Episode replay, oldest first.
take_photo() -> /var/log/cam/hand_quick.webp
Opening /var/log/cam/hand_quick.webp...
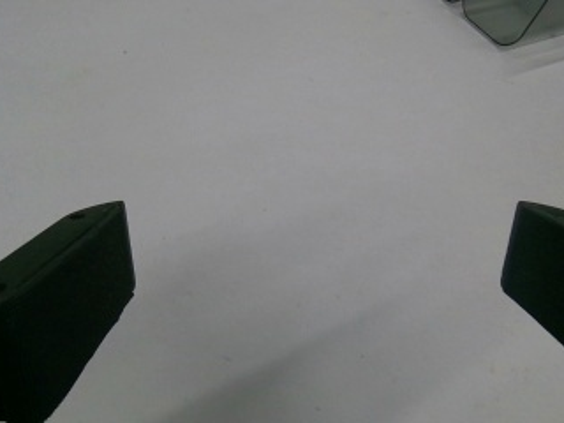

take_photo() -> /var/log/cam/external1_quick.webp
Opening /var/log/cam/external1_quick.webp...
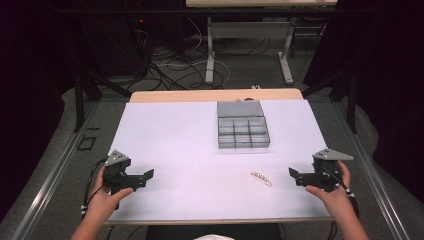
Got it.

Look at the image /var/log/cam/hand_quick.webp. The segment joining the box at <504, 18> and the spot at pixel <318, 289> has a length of 10.1 inches.
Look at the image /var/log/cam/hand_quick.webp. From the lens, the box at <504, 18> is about 10.9 inches away.
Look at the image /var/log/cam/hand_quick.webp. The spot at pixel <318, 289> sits 6.7 inches from the camera.
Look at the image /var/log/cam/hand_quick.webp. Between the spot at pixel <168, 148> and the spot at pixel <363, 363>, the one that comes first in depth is the spot at pixel <363, 363>.
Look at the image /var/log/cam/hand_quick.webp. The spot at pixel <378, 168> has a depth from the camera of 8.2 inches.
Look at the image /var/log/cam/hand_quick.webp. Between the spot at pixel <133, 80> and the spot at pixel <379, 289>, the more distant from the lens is the spot at pixel <133, 80>.
